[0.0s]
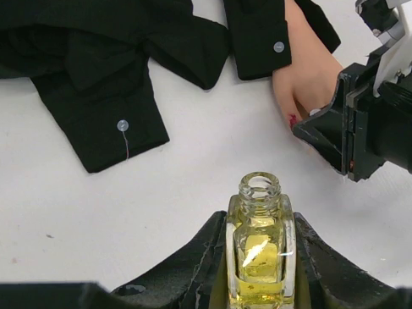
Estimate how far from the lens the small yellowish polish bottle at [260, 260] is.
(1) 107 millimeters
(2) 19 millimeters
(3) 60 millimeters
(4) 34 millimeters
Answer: (1)
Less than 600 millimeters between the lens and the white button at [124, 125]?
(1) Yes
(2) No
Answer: (1)
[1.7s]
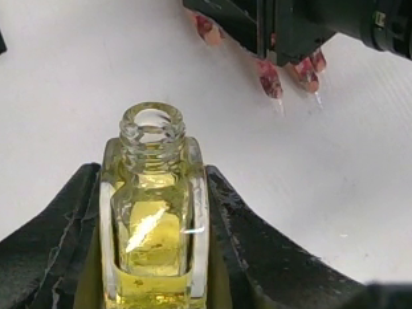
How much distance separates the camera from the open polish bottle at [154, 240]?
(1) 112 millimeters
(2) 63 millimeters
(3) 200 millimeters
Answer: (1)
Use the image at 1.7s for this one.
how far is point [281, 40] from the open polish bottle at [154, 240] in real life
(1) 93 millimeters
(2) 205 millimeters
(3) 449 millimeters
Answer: (2)
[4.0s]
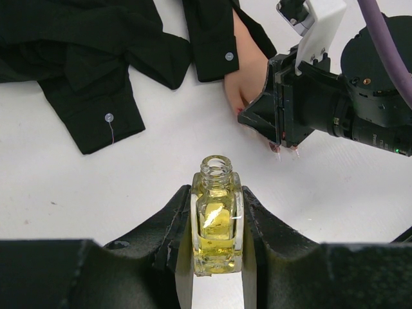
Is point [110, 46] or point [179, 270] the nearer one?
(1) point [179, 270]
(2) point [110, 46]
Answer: (1)
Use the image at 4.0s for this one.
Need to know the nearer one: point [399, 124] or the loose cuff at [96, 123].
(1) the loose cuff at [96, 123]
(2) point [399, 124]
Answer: (2)
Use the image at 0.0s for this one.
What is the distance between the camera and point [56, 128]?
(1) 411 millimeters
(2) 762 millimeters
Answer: (1)
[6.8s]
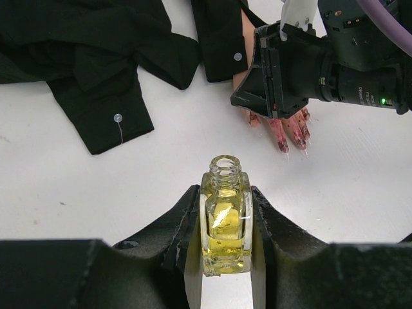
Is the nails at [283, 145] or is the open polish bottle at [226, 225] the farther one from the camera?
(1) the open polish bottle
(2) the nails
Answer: (2)
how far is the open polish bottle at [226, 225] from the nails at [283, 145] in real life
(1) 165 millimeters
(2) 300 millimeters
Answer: (2)
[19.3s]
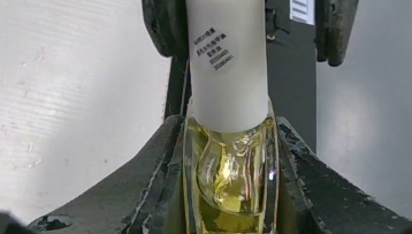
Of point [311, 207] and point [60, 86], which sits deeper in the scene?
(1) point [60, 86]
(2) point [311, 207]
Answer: (1)
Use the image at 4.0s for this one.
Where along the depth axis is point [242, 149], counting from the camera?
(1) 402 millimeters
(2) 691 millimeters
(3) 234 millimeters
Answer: (1)
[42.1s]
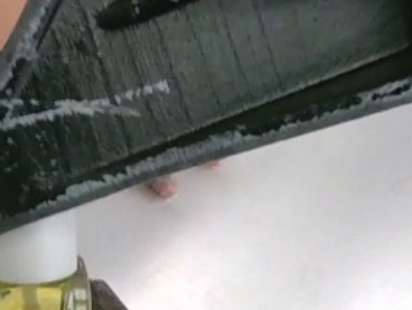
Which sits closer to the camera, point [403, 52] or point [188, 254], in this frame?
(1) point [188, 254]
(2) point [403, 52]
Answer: (2)
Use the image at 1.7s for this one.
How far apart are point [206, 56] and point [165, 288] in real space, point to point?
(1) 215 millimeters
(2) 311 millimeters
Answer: (2)
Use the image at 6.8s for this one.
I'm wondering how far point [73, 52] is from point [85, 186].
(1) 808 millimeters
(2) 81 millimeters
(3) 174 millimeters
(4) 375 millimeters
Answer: (3)
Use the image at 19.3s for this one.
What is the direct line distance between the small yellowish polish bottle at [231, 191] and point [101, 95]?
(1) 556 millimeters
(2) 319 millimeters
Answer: (2)
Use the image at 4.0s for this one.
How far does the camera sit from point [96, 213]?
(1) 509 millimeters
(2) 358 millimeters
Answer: (2)
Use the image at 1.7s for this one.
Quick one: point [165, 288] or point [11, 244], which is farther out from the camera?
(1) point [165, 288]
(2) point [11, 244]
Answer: (1)
